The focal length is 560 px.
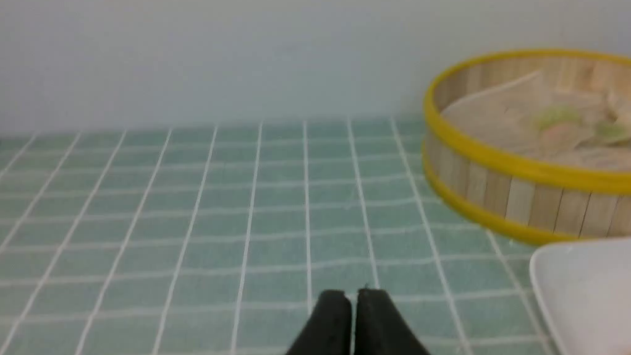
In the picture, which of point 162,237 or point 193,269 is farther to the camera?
point 162,237

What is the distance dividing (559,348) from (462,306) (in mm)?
71

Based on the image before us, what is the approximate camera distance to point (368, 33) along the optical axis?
57.1cm

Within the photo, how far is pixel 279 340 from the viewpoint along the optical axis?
1.145 ft

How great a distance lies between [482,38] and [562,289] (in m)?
0.311

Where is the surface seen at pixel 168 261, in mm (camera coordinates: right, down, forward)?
(-109, 63, 420)

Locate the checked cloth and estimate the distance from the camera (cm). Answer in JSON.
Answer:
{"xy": [279, 234], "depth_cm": 44.2}

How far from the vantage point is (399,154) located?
1.783 feet

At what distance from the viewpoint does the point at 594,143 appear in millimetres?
482

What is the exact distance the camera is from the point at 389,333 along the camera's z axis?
0.303ft

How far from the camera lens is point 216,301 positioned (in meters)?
0.381

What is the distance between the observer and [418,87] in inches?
23.83

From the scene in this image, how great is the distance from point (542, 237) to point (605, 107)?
7.60 inches

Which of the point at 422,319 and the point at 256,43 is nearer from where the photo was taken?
the point at 422,319

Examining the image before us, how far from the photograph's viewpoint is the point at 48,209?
48.8 cm

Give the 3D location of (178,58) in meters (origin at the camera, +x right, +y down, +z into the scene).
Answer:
(-0.138, -0.120, 0.577)

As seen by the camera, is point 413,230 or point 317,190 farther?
point 317,190

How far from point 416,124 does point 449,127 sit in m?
0.156
